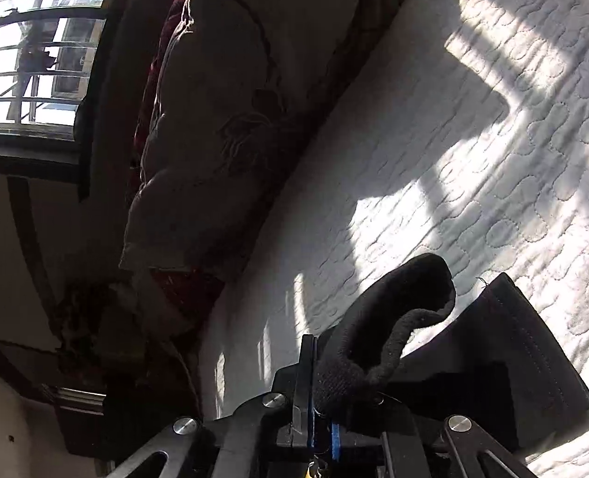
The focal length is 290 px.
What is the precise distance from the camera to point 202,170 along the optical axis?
412 millimetres

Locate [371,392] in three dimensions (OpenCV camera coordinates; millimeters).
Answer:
(23, 47, 76)

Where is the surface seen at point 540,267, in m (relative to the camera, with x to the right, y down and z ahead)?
(0.139, 0.012, 0.117)

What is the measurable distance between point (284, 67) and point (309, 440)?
38.0cm

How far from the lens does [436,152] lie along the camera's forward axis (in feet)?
0.660

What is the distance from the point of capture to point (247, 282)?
1.751 feet

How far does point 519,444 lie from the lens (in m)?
0.089

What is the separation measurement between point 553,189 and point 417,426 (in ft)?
0.501

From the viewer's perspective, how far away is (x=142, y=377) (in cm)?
100.7

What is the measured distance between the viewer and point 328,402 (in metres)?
0.076

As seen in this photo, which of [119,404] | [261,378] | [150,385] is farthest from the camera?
[150,385]

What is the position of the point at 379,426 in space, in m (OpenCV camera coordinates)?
(0.023, 0.052, 0.065)

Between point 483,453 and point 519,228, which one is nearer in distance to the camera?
point 483,453

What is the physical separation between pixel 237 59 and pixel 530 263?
37.1 centimetres

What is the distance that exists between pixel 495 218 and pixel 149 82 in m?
0.533

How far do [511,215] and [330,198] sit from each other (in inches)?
8.22

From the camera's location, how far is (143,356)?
0.986 m

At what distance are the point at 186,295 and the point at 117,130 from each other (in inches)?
20.71

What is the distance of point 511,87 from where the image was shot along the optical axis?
0.140 meters

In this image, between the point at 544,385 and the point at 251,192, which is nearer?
the point at 544,385

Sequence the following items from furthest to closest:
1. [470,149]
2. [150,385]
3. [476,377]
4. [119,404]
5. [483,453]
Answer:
[150,385]
[119,404]
[470,149]
[476,377]
[483,453]

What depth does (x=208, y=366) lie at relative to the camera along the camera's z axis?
0.719 meters

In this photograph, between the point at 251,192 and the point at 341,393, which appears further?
the point at 251,192
